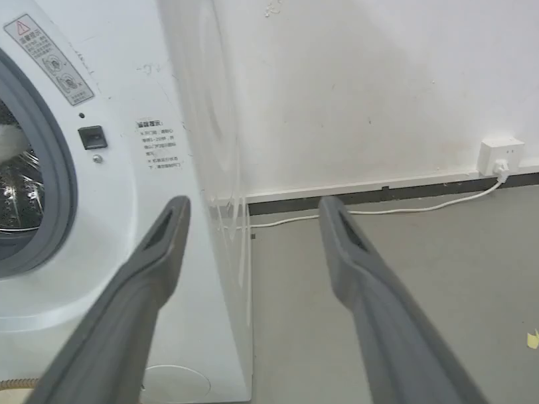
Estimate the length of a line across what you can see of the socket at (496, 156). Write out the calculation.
Real size ≈ 11.9 cm
Edges: (478, 158), (521, 155)
Size in the image = √((521 - 478)² + (158 - 155)²) = 43 px
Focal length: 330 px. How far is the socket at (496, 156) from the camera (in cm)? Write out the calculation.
Depth = focal length · real size / size in the image = 330 · 11.9 / 43 = 91.3 cm
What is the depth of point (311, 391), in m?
0.564
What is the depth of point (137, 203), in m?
0.336
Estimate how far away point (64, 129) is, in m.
0.321
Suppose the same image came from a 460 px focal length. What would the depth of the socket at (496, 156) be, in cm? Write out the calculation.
Depth = focal length · real size / size in the image = 460 · 11.9 / 43 = 127.3 cm
